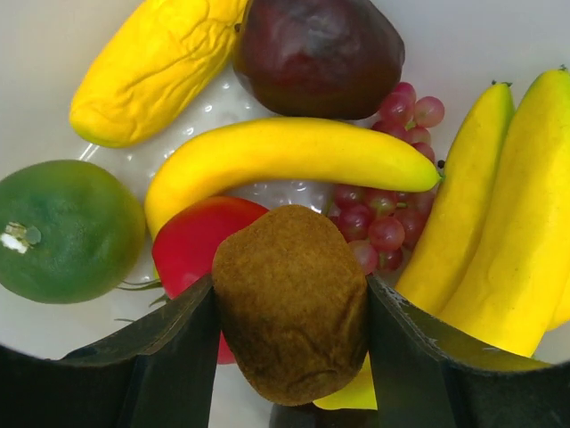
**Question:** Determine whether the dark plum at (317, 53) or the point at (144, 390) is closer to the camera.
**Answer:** the point at (144, 390)

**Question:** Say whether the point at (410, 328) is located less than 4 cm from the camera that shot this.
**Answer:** no

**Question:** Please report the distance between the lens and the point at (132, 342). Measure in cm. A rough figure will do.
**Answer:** 8 cm

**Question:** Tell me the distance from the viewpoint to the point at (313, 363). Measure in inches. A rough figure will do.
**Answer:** 4 in

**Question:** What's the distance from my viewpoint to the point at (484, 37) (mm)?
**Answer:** 170 mm

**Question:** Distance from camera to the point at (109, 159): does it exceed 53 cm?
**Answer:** no

